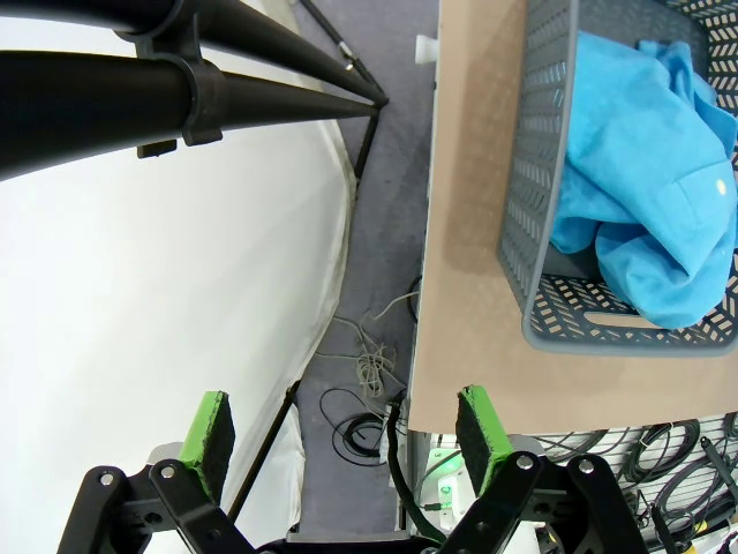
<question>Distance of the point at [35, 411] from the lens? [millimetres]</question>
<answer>The range from the camera to the point at [35, 411] is 250 mm.</answer>
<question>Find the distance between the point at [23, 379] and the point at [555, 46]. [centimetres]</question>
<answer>Going straight from the point at [23, 379] to the point at [555, 46] covers 44.2 cm.</answer>
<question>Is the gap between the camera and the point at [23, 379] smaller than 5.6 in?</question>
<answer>No</answer>
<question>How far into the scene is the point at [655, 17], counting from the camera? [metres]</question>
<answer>From where the picture was taken, the point at [655, 17] is about 0.257 m away.</answer>
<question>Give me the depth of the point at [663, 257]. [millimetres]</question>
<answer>Along the camera's viewing axis, the point at [663, 257] is 243 mm out.</answer>
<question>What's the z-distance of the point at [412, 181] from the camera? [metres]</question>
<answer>The point at [412, 181] appears at a camera distance of 1.211 m.</answer>
